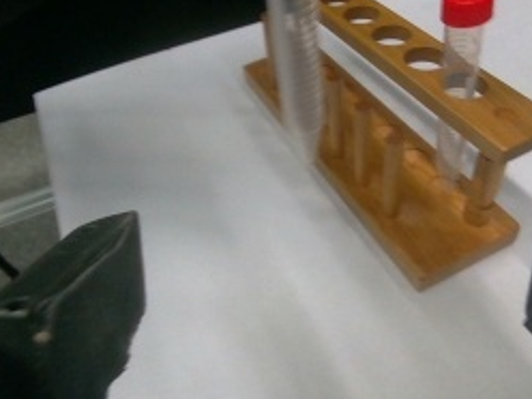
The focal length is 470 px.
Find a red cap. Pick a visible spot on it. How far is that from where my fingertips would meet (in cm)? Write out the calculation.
Where the fingertips would meet: at (325, 239), depth ≈ 11.2 cm
Red cap: at (468, 1), depth ≈ 18.8 cm
Ahead = object depth − fingertip depth = 18.8 − 11.2 = 7.6 cm
Right of the fingertips ≈ 6.4 cm
Down from the fingertips ≈ -9.2 cm
Straight-line distance = √(ahead² + right² + down²) = √(7.6² + 6.4² + (-9.2)²) = 13.5 cm
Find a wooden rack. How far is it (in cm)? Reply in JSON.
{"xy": [438, 226], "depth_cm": 26.0}
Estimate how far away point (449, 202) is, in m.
0.27
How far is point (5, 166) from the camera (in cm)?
136.7
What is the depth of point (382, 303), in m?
0.25
